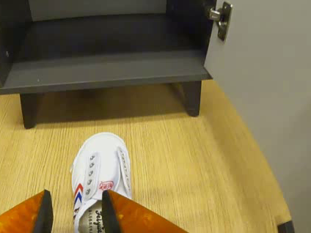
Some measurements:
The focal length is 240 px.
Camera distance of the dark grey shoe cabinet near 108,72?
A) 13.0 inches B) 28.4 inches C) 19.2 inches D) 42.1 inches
A) 13.0 inches
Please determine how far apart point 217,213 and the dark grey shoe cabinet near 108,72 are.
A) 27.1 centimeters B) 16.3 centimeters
A) 27.1 centimeters
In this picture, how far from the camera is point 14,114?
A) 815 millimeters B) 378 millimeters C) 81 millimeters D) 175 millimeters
B) 378 millimeters
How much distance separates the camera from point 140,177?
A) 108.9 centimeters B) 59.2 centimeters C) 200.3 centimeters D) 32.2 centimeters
D) 32.2 centimeters
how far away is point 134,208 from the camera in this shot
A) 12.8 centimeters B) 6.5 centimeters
A) 12.8 centimeters
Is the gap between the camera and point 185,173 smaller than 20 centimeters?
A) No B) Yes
A) No
